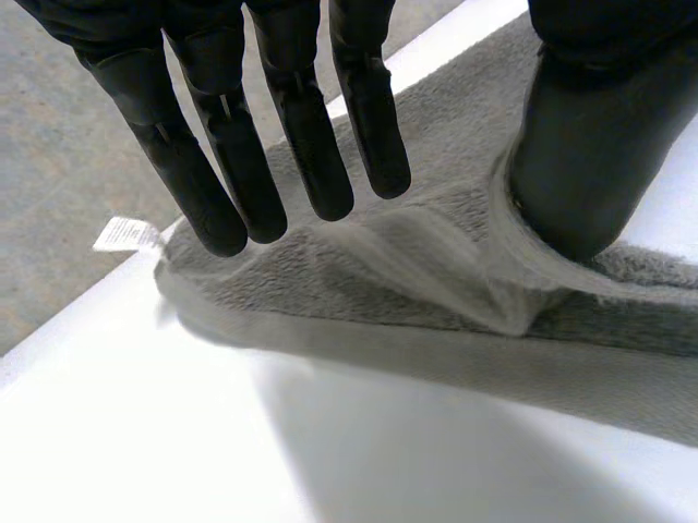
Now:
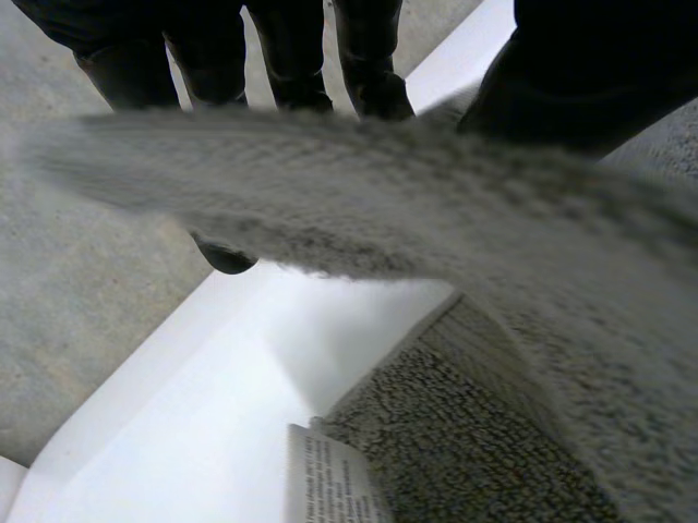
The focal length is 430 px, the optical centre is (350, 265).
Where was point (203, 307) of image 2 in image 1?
[137, 269]
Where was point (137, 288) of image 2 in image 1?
[83, 248]
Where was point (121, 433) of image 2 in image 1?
[58, 357]
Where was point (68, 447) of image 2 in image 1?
[10, 370]
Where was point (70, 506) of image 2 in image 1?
[10, 406]
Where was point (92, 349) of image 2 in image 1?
[38, 294]
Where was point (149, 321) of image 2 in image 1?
[91, 277]
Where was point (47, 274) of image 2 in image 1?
[5, 227]
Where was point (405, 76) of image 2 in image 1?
[329, 100]
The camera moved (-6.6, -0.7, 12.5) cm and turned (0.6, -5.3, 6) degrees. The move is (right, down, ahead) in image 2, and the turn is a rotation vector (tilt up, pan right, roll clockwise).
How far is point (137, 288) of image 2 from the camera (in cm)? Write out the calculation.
Same point in image 1: (83, 248)
Lens distortion: small
Corrected for the turn = (83, 248) rotated by (-0.6, 5.3, -6) degrees = (135, 278)
Shift in y = 278 - 288 = -10 px
Pixels from centre = 278 - 265 = 13 px
Depth = (focal length * move down - pixels from centre * move ahead) / shift = (430 * (-0.7) - 13 * 12.5) / (-10) = (-301 - 162.5) / (-10) = -463.5 / (-10) = 46.4 cm
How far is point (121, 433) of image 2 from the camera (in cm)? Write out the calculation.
Same point in image 1: (58, 357)
Lens distortion: small
Corrected for the turn = (58, 357) rotated by (-0.6, 5.3, -6) degrees = (123, 383)
Shift in y = 383 - 433 = -50 px
Pixels from centre = 383 - 265 = 118 px
Depth = (focal length * move down - pixels from centre * move ahead) / shift = (430 * (-0.7) - 118 * 12.5) / (-50) = (-301 - 1475) / (-50) = -1776 / (-50) = 35.5 cm
